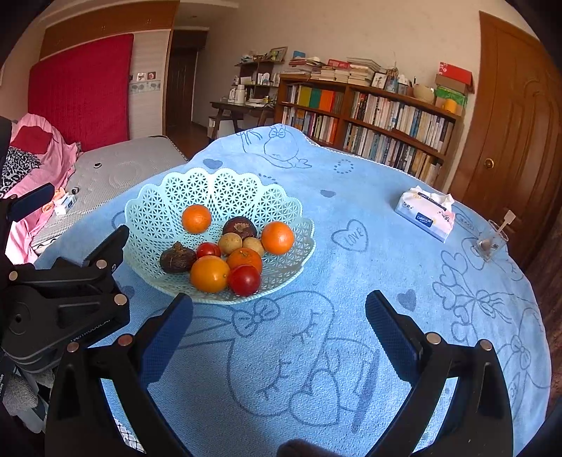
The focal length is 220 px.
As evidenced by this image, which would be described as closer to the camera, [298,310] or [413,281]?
[298,310]

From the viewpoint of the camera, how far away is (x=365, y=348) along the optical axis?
17.8 centimetres

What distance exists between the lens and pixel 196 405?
0.381 feet

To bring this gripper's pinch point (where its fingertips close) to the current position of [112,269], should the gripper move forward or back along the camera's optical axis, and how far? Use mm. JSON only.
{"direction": "back", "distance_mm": 24}

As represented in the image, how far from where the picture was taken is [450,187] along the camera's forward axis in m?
1.087

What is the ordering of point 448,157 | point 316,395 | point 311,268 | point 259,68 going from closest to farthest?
point 316,395, point 311,268, point 448,157, point 259,68

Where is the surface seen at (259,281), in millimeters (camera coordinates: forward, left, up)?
(189, 18, -44)

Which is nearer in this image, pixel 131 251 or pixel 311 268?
pixel 131 251

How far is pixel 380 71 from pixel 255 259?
5.270 feet

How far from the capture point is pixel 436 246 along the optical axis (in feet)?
1.073

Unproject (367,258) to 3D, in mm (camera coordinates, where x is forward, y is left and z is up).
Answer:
(286, -125, -39)

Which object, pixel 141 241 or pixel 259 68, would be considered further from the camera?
pixel 259 68

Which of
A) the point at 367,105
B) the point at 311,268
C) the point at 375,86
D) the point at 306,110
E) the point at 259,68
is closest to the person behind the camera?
the point at 311,268

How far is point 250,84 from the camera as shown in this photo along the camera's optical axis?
2191 millimetres

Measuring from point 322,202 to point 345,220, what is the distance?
0.058 m

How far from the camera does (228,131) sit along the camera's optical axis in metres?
2.920

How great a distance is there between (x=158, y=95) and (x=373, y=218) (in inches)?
147.04

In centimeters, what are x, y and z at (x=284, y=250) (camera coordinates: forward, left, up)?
(23.5, -0.6, -2.1)

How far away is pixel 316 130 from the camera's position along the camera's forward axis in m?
1.695

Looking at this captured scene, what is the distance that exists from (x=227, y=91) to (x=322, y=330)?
153.37 inches

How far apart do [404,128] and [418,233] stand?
1129mm

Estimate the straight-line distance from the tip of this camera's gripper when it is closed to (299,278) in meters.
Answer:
0.116

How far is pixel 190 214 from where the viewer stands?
0.250 metres

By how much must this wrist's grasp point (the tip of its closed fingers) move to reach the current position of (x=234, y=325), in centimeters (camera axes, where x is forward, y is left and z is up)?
(5.3, 4.2, -5.0)

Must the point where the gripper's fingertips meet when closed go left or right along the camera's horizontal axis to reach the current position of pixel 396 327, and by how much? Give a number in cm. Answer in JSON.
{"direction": "right", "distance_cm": 4.9}

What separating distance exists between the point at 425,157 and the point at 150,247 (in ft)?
4.611

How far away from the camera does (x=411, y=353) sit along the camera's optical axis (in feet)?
0.201
